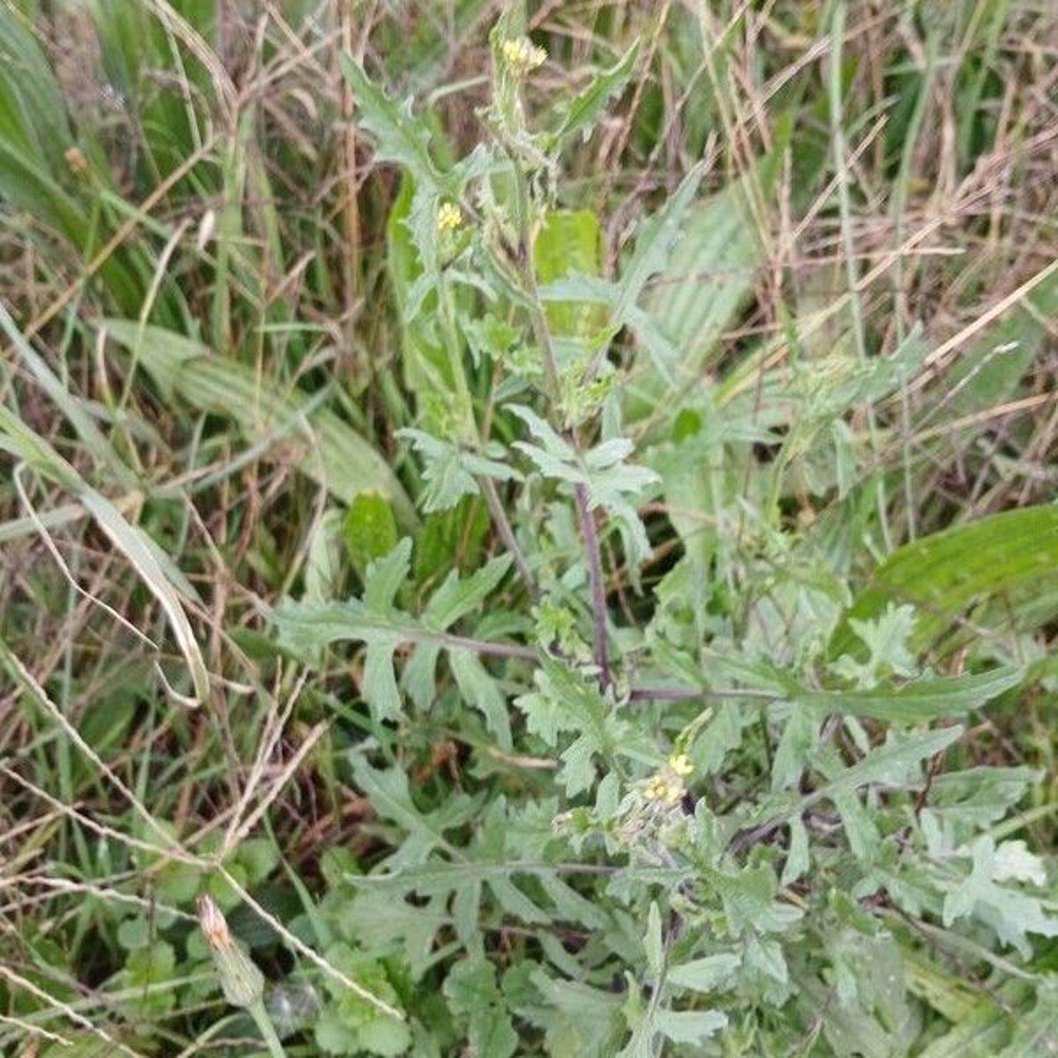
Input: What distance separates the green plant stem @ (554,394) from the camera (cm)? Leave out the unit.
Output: 54.2
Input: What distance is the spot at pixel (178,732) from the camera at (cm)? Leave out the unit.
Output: 67.4
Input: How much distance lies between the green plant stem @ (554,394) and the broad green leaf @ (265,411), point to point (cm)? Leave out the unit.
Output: 18.4
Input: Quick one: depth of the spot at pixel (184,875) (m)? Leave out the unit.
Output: 0.644
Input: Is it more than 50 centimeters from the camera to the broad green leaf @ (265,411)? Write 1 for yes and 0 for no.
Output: 1
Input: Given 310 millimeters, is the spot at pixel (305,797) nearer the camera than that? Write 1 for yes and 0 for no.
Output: 0
